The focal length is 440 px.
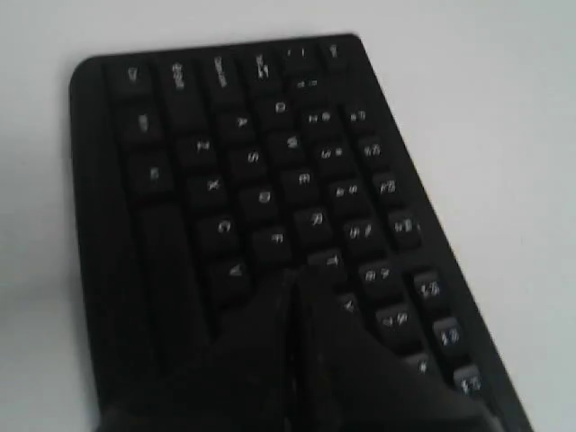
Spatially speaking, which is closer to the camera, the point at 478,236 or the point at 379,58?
the point at 478,236

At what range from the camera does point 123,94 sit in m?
0.19

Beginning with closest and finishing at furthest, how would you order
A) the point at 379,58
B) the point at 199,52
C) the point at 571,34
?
the point at 199,52, the point at 379,58, the point at 571,34

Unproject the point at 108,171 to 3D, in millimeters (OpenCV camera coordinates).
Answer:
(-71, -10, 176)

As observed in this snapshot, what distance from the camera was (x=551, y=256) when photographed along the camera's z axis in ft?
0.73

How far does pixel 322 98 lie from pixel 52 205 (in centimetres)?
12.3

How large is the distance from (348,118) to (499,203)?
0.305 ft

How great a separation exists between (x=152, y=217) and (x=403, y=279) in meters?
0.10

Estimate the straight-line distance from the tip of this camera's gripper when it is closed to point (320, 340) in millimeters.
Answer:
44

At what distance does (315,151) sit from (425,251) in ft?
0.20

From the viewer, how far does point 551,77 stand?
10.79 inches

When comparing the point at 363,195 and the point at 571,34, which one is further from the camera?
the point at 571,34

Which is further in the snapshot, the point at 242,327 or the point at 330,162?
the point at 330,162

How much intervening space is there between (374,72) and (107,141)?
0.13 meters

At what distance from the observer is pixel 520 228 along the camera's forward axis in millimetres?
225

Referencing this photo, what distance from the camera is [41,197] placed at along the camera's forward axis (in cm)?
18.0

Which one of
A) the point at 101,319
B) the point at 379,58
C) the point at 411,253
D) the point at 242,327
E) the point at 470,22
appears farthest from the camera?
the point at 470,22

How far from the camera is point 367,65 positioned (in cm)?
22.2

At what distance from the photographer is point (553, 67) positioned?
279 millimetres

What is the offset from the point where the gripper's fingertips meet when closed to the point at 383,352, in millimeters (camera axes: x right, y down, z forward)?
(15, -8, -46)

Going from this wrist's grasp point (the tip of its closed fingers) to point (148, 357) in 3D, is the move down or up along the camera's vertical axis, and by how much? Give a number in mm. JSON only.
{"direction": "down", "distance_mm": 21}

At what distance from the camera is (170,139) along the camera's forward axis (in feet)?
0.60

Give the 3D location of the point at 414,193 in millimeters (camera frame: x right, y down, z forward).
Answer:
(56, -2, 195)

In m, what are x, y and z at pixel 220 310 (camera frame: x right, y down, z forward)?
(-0.024, 0.040, 0.160)

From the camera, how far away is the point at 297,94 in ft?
0.67

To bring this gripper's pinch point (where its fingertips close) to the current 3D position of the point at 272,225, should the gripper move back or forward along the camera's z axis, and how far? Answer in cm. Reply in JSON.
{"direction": "forward", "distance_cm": 5.7}

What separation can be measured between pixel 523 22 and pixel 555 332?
0.20m
